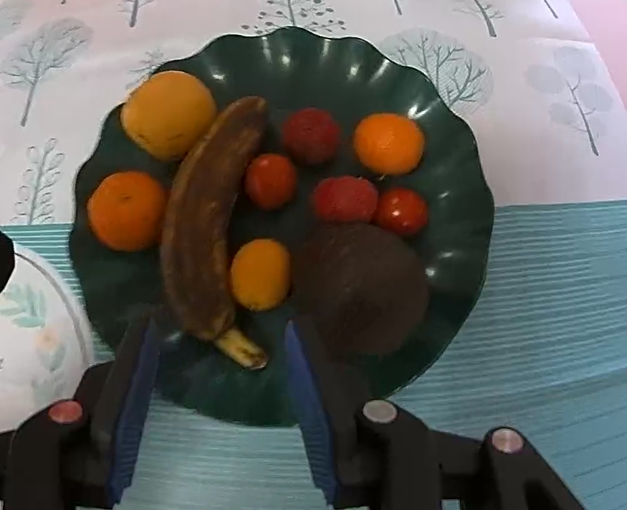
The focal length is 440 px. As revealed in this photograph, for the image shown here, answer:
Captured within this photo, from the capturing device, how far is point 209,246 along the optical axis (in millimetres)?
211

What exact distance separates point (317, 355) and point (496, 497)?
0.179 feet

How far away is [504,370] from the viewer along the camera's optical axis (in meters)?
0.227

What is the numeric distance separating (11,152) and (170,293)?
0.653ft

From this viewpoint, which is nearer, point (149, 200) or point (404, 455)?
point (404, 455)

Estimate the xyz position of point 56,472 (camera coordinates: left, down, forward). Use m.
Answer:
(0.040, 0.038, 0.057)

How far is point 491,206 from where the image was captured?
0.735ft

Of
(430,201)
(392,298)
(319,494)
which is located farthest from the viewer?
(430,201)

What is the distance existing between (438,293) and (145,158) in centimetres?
18.8

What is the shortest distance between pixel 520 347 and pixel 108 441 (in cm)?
22.6

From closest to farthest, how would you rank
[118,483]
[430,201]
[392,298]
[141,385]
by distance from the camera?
[118,483], [141,385], [392,298], [430,201]

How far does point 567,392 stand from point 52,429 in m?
0.259

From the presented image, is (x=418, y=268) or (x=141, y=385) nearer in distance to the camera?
(x=141, y=385)

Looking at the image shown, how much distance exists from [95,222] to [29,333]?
0.091 m

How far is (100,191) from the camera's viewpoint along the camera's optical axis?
21.8cm

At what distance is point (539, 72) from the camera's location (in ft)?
0.948

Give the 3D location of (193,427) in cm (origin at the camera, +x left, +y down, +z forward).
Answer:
(6.1, 9.5, 21.8)

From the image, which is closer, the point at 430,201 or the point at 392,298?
the point at 392,298

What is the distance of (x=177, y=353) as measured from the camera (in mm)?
212

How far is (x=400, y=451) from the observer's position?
0.243 ft

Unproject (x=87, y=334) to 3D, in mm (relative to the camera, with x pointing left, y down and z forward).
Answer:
(132, 50, 232)

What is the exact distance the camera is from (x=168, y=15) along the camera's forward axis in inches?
12.22

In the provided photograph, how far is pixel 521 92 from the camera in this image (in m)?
0.283
